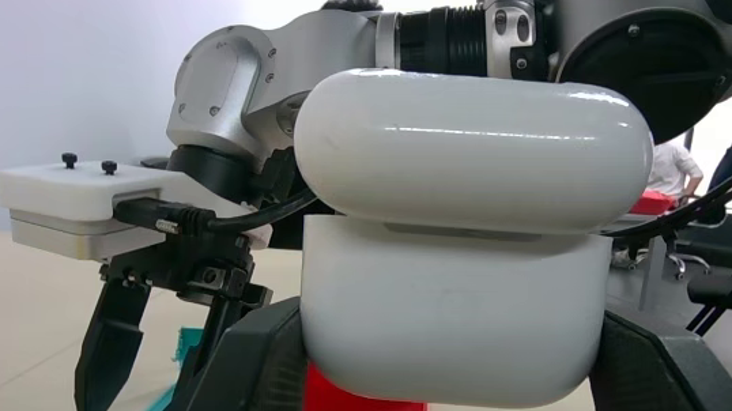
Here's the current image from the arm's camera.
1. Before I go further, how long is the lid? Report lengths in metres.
0.050 m.
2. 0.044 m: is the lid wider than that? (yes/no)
No.
